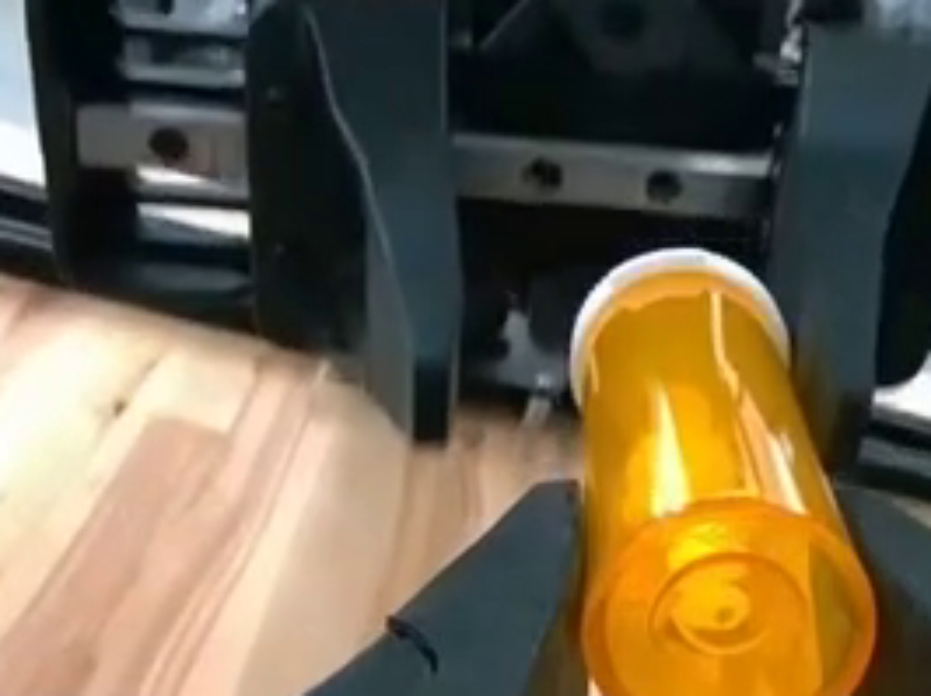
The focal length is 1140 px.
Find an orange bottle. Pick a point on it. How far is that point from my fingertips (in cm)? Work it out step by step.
Where the fingertips would meet: pixel (725, 543), depth ≈ 11.0 cm
Orange bottle: pixel (712, 529), depth ≈ 8.6 cm
Forward = object depth - fingertip depth = 8.6 - 11.0 = -2.4 cm
Right of the fingertips ≈ -0.3 cm
Down from the fingertips ≈ -0.5 cm
Total distance = √(forward² + right² + down²) = √((-2.4)² + (-0.3)² + (-0.5)²) = 2.5 cm
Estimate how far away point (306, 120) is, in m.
0.165
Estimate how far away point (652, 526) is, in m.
0.086
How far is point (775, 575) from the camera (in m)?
0.086
